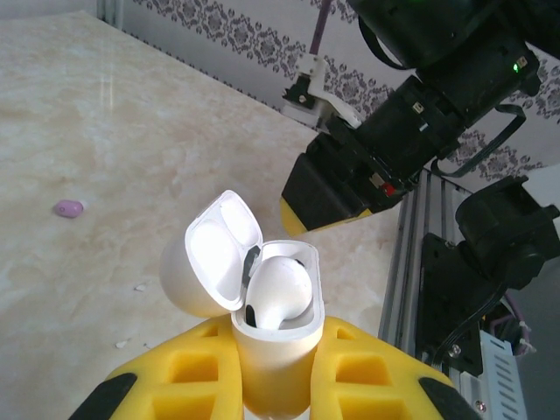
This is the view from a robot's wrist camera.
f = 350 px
Find the distance between the white charging case at 278,338 and the camera. Report lengths in metres. A rough figure will do. 0.07
Find the distance between the spot at 106,280 and the camera. Report lengths in metres. A rough figure will do. 0.29
Find the distance between the spot at 98,78 and the camera. Report lengths in metres. A rough figure will do. 0.52
Find the distance between the spot at 511,52 and the camera. Report lengths in metres. A rough figure will do. 0.21
